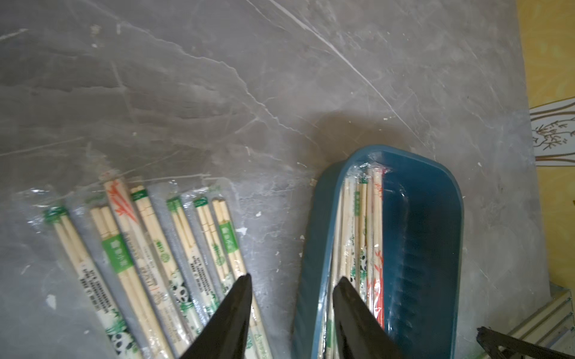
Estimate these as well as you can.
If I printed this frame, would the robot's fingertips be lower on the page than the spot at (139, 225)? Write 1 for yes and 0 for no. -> 1
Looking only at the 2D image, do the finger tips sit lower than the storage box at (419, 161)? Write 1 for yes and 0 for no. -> 1
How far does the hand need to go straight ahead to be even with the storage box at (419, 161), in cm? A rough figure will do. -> 12
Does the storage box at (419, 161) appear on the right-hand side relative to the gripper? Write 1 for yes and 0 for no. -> 1
